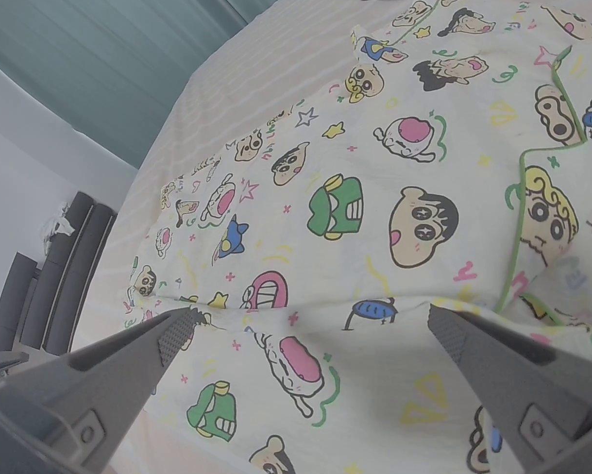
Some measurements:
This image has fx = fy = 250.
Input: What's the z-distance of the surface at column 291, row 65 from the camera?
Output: 35.0 cm
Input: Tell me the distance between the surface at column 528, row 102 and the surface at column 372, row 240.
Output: 13.8 cm
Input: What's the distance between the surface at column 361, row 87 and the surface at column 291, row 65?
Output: 20.8 cm
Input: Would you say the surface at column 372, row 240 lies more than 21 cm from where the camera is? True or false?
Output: false
